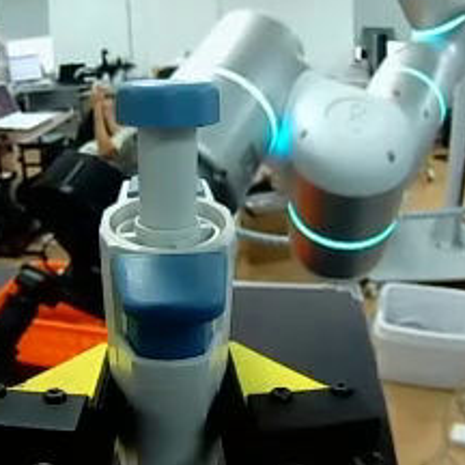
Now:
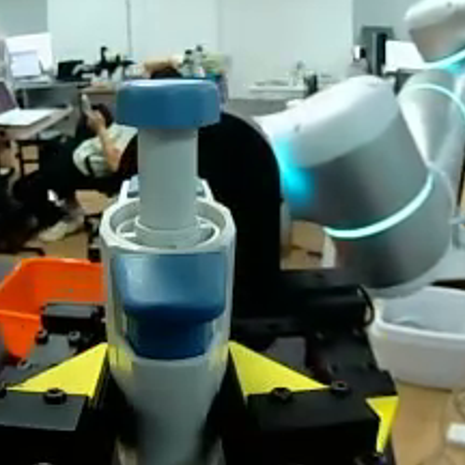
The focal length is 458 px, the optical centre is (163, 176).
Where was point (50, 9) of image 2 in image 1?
[51, 13]
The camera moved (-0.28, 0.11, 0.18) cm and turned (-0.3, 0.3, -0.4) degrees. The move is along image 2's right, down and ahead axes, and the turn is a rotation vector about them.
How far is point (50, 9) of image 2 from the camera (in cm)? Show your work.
Match in image 1: (51, 13)
Lens distortion: too large to triangulate
Estimated depth ≈ 540.0 cm
